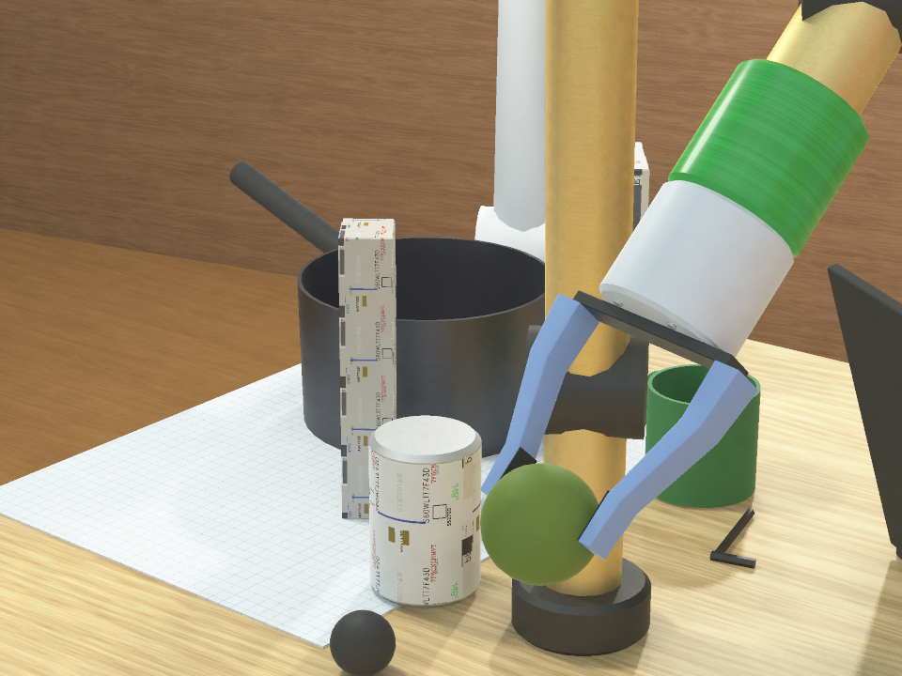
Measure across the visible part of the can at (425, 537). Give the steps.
Actual size ≈ 12.6 cm
Opposite edges: (425, 416), (425, 607)
Size in the image = 607 - 416 = 191 px
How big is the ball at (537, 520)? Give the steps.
Actual size ≈ 5.6 cm
Opposite edges: (532, 584), (543, 463)
Size in the image = √((543 - 532)² + (584 - 463)²) = 121 px
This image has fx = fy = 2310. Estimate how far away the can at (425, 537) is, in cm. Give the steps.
Depth = focal length × actual size / size in the image = 2310 × 12.6 / 191 = 152.4 cm
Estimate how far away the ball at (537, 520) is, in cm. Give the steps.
Depth = focal length × actual size / size in the image = 2310 × 5.6 / 121 = 106.9 cm
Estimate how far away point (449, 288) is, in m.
1.893
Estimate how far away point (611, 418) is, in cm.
141.2
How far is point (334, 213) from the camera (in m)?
4.402
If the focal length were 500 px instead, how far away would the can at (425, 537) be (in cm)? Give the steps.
Depth = focal length × actual size / size in the image = 500 × 12.6 / 191 = 33.0 cm
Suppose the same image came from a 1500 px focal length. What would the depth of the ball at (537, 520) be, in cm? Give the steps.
Depth = focal length × actual size / size in the image = 1500 × 5.6 / 121 = 69.4 cm
